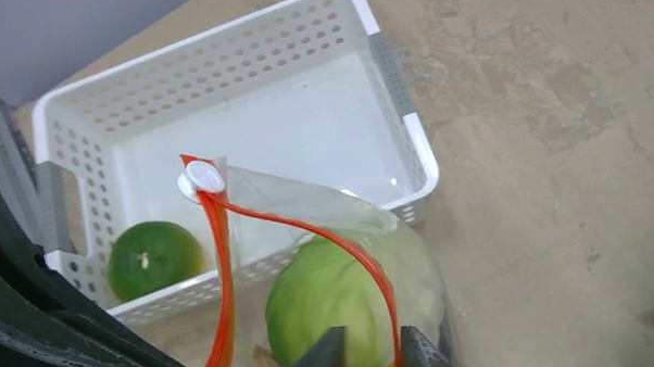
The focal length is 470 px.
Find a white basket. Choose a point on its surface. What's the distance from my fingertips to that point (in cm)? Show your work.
Where the fingertips would meet: pixel (371, 334), depth ≈ 14.6 cm
White basket: pixel (273, 92), depth ≈ 46.4 cm
Ahead = object depth - fingertip depth = 46.4 - 14.6 = 31.8 cm
Right of the fingertips ≈ -10.2 cm
Down from the fingertips ≈ -15.9 cm
Distance = √(ahead² + right² + down²) = √(31.8² + (-10.2)² + (-15.9)²) = 37.0 cm
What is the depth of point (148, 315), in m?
0.379
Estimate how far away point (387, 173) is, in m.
0.425
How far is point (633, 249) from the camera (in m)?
0.380
